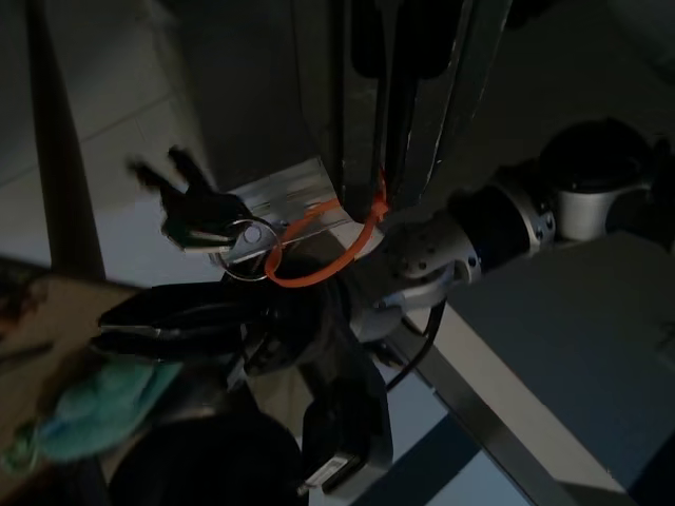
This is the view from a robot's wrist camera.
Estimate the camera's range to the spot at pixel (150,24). roughly 86.8 centimetres
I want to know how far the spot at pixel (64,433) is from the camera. roughly 26.6 centimetres
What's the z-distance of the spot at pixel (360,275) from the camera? roughly 27.5 centimetres
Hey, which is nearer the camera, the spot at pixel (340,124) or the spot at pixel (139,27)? the spot at pixel (340,124)
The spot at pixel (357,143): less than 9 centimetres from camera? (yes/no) yes
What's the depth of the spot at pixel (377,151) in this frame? roughly 7.7 centimetres
